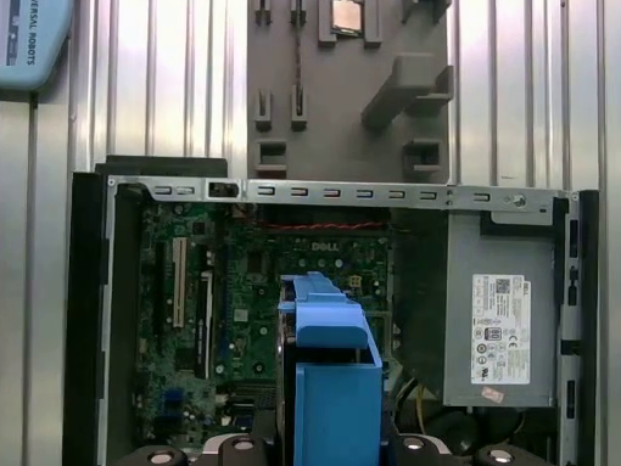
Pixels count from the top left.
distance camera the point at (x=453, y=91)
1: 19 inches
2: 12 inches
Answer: 1: 19 inches
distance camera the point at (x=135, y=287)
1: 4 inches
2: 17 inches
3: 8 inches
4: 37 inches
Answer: 2: 17 inches
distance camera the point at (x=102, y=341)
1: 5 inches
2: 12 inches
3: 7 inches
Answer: 2: 12 inches
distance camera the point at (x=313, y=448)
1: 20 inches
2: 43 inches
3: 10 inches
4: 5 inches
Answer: 4: 5 inches
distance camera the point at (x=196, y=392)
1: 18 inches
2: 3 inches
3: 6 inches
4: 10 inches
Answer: 1: 18 inches
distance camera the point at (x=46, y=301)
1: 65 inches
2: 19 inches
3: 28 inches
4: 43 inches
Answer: 2: 19 inches
